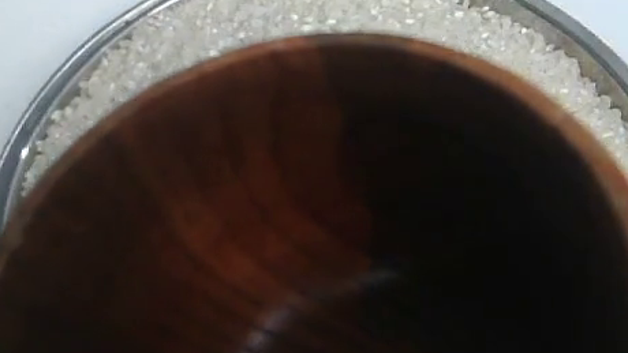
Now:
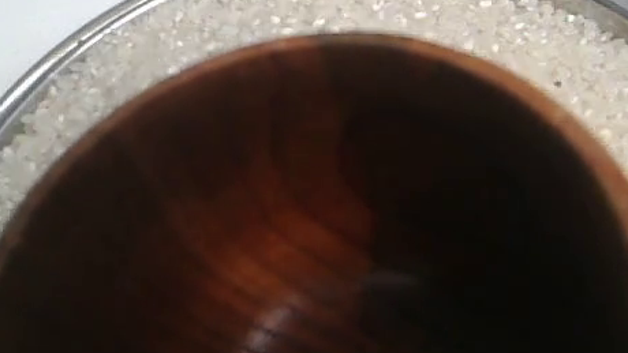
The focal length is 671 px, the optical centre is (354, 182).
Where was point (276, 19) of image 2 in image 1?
[295, 17]
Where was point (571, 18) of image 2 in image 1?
[524, 30]
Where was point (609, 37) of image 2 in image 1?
[552, 48]
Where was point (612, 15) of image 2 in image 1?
[555, 30]
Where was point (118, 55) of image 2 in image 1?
[161, 36]
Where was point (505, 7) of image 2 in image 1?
[474, 18]
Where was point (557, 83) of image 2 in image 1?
hidden
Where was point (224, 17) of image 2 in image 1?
[250, 10]
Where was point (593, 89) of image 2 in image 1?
hidden
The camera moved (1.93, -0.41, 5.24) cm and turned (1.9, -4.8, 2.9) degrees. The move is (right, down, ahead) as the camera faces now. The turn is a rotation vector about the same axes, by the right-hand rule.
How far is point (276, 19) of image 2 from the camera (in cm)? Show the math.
Match in image 1: (295, 17)
Lens distortion: small
Corrected for the turn = (295, 17) rotated by (-1.9, 4.8, -2.9) degrees = (344, 43)
Parallax in x = 344 - 276 = 68 px
Pixels from centre = 344 - 354 = -10 px
Depth = (focal length * move right - pixels from centre * move ahead) / parallax = (671 * 1.93 - (-10) * 5.24) / 68 = (1295.03 - (-52.4)) / 68 = 1347.43 / 68 = 19.8 cm
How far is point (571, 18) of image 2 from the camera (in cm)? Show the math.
Match in image 1: (524, 30)
Lens distortion: small
Corrected for the turn = (524, 30) rotated by (-1.9, 4.8, -2.9) degrees = (576, 40)
Parallax in y = 40 - 18 = 22 px
Pixels from centre = 40 - 182 = -142 px
Depth = (focal length * move down - pixels from centre * move ahead) / parallax = (671 * (-0.41) - (-142) * 5.24) / 22 = (-275.11 - (-744.08)) / 22 = 468.97 / 22 = 21.3 cm
